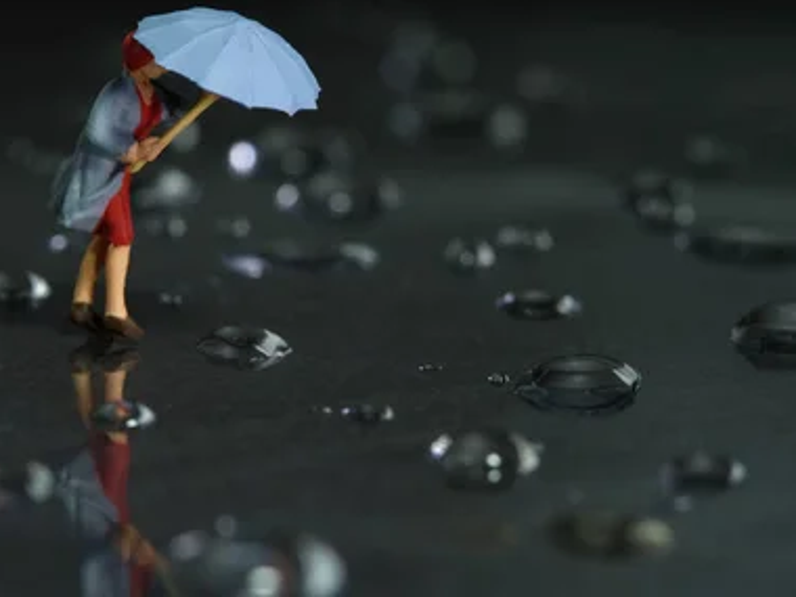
How far does the camera sit from the miniature figure, in centimetres? Format: JSON
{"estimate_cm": 15.6}
Please estimate the real-world length of the woman figurine, taking its longest visible dimension. [centimetres] Format: JSON
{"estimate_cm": 1.8}
The umbrella canopy — real length, in centimetres? Format: JSON
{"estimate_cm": 1.1}
